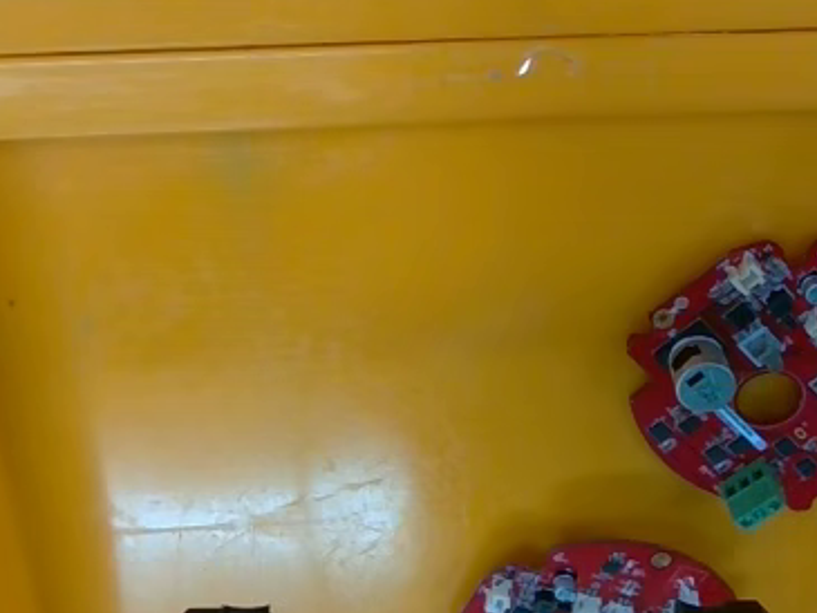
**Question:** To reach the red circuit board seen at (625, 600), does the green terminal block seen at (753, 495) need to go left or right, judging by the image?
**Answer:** left

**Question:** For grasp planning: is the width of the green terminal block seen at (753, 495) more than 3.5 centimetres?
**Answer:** no

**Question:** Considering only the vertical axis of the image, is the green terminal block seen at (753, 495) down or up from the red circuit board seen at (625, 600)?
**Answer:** up

